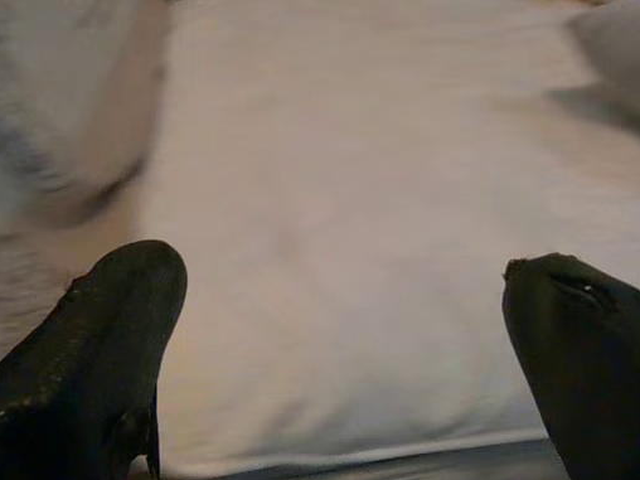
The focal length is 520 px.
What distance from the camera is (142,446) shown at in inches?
3.12

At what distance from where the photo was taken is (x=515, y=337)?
9.9 cm

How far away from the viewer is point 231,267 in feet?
1.413

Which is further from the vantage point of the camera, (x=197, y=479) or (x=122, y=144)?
(x=122, y=144)

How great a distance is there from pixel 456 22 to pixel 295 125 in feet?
1.419

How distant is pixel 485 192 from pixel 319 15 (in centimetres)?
59.2

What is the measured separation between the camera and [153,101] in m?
0.669

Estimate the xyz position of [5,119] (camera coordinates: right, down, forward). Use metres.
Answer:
(-0.225, -0.086, 0.361)

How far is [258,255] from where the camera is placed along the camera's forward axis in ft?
1.444

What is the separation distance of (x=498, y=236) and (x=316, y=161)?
0.664 ft

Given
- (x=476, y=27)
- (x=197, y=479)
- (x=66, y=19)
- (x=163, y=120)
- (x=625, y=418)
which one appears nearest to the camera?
(x=625, y=418)

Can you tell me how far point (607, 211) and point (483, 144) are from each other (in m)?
0.146

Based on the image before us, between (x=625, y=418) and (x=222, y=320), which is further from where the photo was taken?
(x=222, y=320)

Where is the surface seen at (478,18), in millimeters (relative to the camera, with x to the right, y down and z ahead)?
(267, -375, 883)

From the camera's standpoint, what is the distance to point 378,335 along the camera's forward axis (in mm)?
383

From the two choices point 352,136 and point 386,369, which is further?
point 352,136

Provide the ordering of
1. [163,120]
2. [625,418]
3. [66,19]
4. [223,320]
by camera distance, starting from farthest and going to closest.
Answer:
[163,120] → [66,19] → [223,320] → [625,418]

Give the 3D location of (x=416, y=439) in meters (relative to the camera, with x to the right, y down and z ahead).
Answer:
(0.066, 0.138, 0.364)

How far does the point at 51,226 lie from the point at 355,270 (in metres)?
0.241

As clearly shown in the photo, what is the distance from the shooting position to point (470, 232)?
0.450 metres

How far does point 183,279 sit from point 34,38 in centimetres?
45.6

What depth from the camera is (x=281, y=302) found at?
0.400 metres

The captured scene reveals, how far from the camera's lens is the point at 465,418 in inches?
14.44
